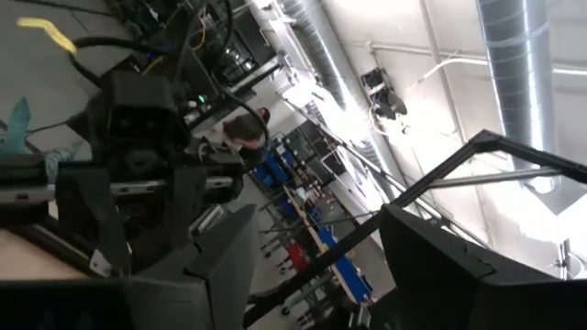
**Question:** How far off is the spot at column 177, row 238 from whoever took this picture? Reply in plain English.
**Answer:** It's 22cm away.

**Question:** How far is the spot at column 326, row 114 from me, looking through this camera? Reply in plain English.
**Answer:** Estimated at 541cm.

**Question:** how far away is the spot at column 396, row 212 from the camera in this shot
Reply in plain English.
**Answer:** About 10cm from the camera.

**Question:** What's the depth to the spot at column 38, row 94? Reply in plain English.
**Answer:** Its depth is about 247cm.

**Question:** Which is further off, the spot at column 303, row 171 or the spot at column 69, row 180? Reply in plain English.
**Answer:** The spot at column 303, row 171 is further away.

